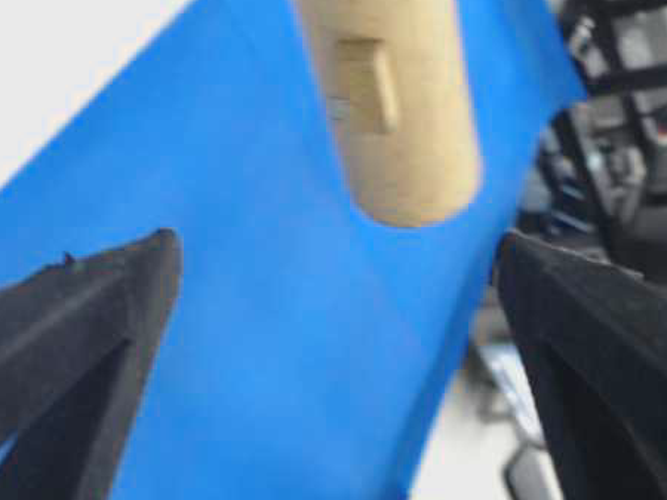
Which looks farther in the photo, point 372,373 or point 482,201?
point 482,201

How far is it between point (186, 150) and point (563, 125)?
1.530 feet

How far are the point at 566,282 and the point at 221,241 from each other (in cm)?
32.8

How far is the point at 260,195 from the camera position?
1.556 ft

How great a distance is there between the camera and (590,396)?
5.39 inches

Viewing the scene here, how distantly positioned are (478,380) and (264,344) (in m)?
1.611

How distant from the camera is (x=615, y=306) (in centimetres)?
11.9

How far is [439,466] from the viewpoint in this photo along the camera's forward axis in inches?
72.80

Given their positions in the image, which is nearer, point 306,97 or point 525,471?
point 306,97

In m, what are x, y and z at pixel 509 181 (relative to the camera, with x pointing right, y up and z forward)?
(0.134, 0.052, 0.717)

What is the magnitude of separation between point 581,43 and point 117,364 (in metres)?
0.793

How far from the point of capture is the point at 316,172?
0.514m

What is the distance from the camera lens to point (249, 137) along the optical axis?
47.1 centimetres

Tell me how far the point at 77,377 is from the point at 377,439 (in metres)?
0.435

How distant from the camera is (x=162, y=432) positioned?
407mm

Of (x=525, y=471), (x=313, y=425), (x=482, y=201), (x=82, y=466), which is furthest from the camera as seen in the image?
(x=525, y=471)

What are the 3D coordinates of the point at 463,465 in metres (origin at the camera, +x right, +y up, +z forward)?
(0.265, -0.439, 1.939)

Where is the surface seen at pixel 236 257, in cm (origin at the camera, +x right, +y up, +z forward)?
(-4.7, -0.4, 45.5)

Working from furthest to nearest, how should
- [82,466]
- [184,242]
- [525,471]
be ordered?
[525,471]
[184,242]
[82,466]

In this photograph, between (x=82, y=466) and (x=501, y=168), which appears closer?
(x=82, y=466)

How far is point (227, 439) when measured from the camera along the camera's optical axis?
1.445ft

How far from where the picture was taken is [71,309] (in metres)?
0.120

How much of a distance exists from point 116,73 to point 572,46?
554 mm
